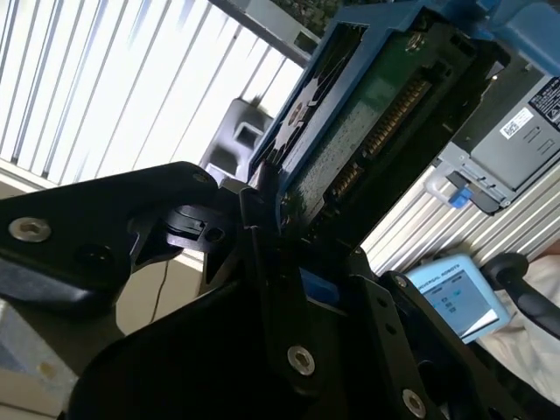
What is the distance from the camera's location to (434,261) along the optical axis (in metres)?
0.552

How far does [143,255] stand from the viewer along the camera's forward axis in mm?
92

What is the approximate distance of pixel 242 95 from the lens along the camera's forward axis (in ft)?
1.428

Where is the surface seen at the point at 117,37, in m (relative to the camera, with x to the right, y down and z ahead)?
(-0.189, -0.204, 0.397)

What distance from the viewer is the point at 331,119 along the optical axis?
11.5 cm

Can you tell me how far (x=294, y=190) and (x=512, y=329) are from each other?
3.165 ft

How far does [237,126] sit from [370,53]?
33.1 centimetres

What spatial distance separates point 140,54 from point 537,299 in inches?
26.46

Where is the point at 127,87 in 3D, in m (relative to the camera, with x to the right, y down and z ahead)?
(-0.190, -0.156, 0.426)

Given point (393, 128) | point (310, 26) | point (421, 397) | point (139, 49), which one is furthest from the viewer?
point (139, 49)

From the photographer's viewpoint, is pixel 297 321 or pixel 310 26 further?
pixel 310 26

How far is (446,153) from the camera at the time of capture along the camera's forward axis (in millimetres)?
300

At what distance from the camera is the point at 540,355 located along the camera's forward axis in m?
0.750

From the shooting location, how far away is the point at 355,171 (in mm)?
97

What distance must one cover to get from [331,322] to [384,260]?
0.517m

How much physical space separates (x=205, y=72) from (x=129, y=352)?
416 mm

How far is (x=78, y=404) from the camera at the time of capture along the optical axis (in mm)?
49

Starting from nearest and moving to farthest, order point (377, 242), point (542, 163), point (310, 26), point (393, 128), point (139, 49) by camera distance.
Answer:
point (393, 128), point (542, 163), point (310, 26), point (139, 49), point (377, 242)

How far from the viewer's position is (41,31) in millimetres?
392

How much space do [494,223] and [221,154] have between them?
0.441 meters

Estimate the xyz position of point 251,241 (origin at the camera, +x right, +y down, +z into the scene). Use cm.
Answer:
(-0.8, 0.8, 9.0)

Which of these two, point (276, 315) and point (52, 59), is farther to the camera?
point (52, 59)

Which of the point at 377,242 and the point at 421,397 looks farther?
the point at 377,242
